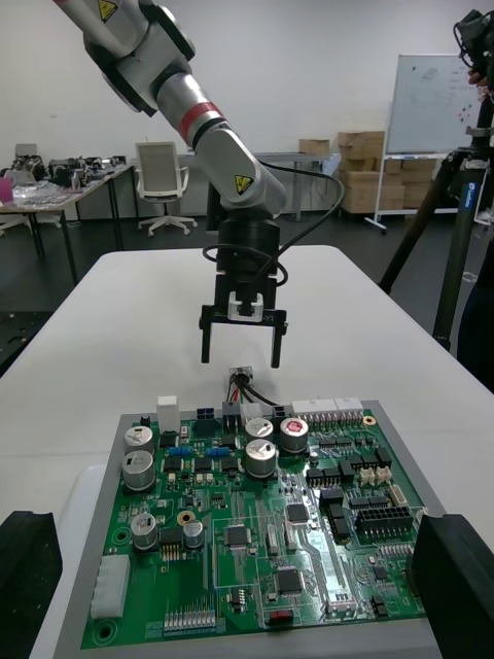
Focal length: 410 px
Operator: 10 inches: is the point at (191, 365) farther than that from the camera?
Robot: Yes.
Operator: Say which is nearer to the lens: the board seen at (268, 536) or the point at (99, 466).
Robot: board seen at (268, 536)
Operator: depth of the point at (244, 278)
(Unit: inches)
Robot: 20.4
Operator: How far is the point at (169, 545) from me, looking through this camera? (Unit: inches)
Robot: 7.9
